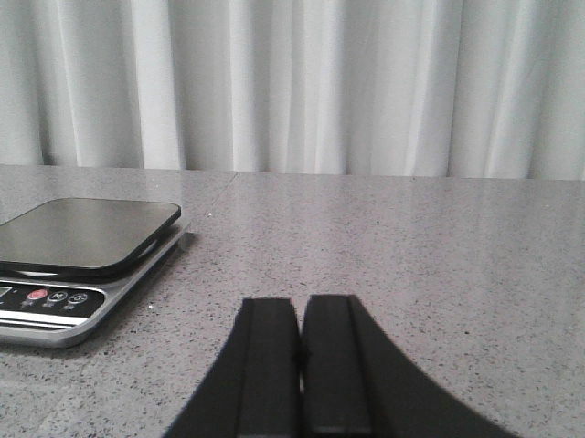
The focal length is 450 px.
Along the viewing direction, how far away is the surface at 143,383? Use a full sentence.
The surface at 143,383 is at a depth of 25.9 cm.
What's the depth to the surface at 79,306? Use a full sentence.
The estimated depth of the surface at 79,306 from the camera is 29.7 cm.
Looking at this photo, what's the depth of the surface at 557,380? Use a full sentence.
The distance from the camera to the surface at 557,380 is 26.4 cm.
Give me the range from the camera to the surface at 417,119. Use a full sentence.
The z-distance from the camera to the surface at 417,119 is 67.3 cm.
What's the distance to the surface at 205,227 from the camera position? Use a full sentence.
The surface at 205,227 has a depth from the camera of 48.6 cm.
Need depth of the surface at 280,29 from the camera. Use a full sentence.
The surface at 280,29 has a depth from the camera of 67.2 cm.
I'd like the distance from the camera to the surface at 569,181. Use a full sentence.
Relative to the camera, the surface at 569,181 sits at a depth of 66.9 cm.
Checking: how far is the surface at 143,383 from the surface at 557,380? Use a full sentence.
From the surface at 143,383 to the surface at 557,380 it is 23.9 cm.
